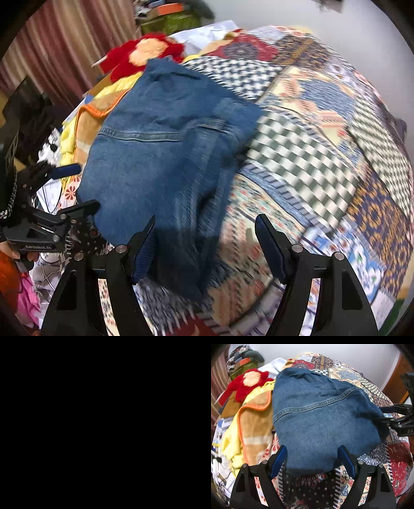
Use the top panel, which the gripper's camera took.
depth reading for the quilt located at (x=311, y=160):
170 mm
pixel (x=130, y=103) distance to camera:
201 mm
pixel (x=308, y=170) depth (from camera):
166 mm
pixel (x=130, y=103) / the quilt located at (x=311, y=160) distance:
264 mm
